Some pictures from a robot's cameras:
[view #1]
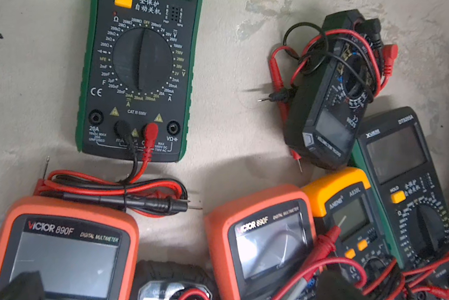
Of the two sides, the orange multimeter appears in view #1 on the left.
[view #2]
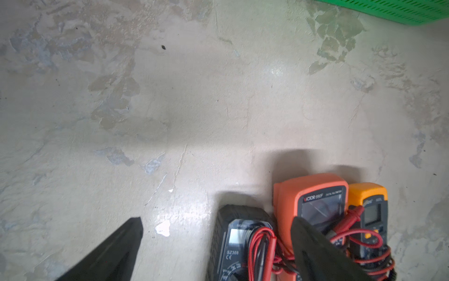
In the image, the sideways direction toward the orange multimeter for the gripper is right.
